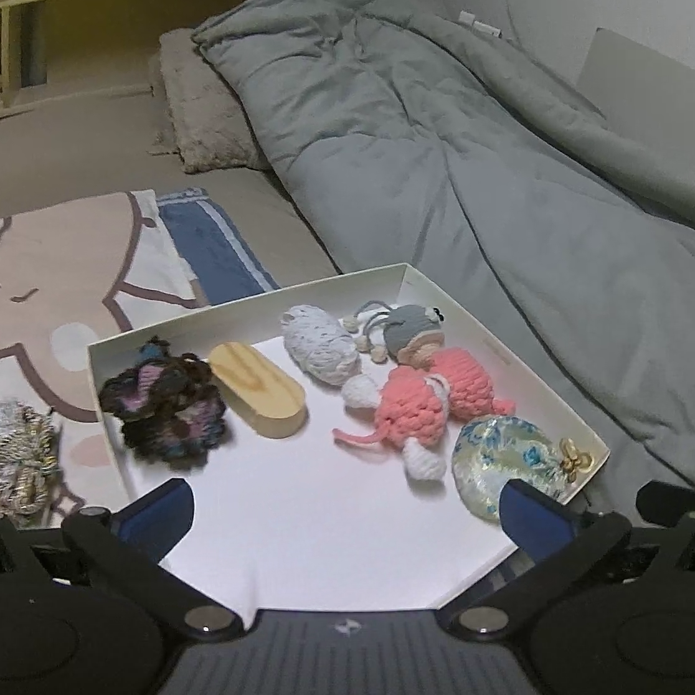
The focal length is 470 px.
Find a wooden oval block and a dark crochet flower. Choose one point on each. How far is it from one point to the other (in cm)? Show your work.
Wooden oval block: pixel (261, 391), depth: about 33.8 cm
Dark crochet flower: pixel (169, 398), depth: about 27.8 cm
Offset in the image plane: about 4.9 cm
Depth offset = 33.8 - 27.8 = 6.0 cm
Distance = sqrt(offset in the image plane^2 + depth offset^2) = sqrt(4.9^2 + 6.0^2) = 7.7 cm
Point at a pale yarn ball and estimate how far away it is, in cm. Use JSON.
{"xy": [320, 344], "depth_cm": 36.7}
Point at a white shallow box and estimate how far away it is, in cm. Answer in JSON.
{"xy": [250, 306], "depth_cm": 37.8}
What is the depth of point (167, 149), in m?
0.703
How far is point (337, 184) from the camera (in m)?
0.528
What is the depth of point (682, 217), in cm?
50.7
